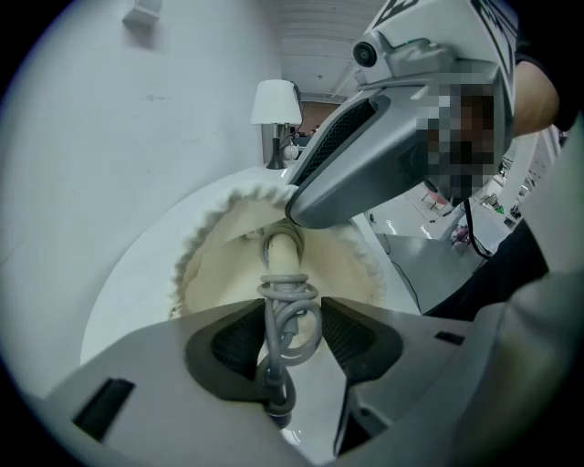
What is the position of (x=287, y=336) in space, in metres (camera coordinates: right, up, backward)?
(-0.003, -0.076, -0.087)

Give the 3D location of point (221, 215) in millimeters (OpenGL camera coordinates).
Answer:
(-37, 9, -68)

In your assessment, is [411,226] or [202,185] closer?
[202,185]

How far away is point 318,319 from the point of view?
94 mm

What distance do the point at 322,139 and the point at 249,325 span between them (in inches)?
5.03

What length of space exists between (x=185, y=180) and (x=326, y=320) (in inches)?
20.38

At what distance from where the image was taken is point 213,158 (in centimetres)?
48.3

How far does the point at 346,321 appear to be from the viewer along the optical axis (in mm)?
65

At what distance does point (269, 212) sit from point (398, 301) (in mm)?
214

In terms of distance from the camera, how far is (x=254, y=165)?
0.907 m

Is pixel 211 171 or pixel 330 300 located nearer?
pixel 330 300

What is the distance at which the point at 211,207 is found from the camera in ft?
0.210

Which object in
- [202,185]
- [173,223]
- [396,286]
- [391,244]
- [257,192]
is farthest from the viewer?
[391,244]

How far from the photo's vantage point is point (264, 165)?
64.1 centimetres

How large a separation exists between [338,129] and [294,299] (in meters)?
0.124

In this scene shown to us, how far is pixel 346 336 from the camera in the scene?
0.063 metres

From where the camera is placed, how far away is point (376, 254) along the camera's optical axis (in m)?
0.225

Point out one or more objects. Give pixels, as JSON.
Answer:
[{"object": "grey coiled cord", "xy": [287, 294]}, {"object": "hair dryer", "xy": [282, 257]}, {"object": "cream cloth drawstring bag", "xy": [220, 268]}]
